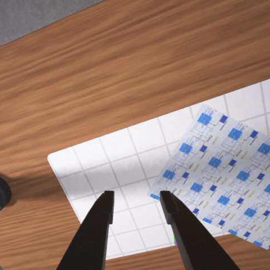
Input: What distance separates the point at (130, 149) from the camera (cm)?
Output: 34 cm
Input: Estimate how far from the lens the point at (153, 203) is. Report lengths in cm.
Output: 38 cm
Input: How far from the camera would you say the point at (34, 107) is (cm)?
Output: 32 cm
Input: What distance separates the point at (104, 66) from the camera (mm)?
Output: 301 mm
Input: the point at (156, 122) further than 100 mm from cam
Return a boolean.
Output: true
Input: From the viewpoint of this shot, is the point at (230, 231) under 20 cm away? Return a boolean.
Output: false
